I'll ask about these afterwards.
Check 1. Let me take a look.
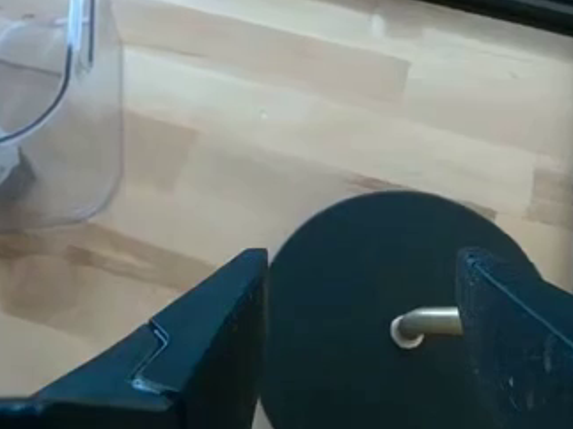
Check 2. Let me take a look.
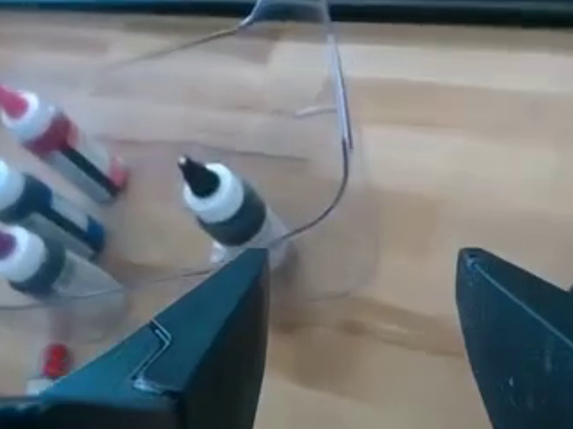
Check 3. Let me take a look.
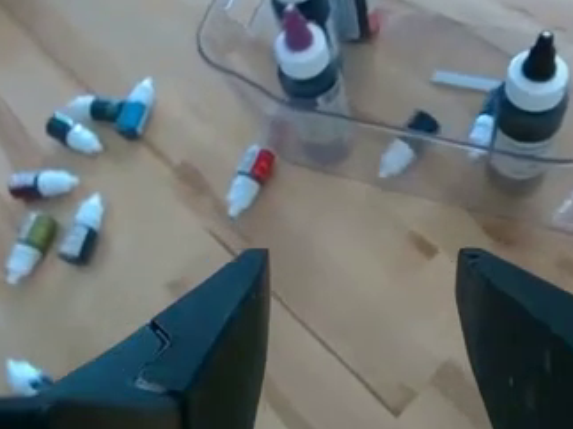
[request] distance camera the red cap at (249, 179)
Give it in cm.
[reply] about 37.3 cm
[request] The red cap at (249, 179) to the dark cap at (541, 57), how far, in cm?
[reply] about 19.1 cm
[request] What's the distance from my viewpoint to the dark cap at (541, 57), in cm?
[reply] about 25.3 cm
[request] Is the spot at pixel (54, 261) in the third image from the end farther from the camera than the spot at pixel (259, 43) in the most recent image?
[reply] nope
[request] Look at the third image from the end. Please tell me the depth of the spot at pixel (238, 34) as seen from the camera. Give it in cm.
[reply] about 38.1 cm
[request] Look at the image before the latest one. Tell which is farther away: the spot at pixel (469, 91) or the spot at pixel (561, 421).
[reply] the spot at pixel (469, 91)
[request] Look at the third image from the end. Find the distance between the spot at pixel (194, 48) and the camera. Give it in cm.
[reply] about 37.7 cm
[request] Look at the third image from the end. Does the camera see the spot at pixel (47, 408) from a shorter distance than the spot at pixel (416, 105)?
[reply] yep
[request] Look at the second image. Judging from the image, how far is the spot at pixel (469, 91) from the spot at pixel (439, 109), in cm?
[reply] about 2.4 cm
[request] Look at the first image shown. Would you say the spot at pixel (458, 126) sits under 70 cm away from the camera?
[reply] yep
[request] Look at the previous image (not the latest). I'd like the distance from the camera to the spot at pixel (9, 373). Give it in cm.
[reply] about 41.2 cm
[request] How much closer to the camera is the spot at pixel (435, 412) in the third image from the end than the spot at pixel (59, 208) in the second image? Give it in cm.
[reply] 12.4 cm
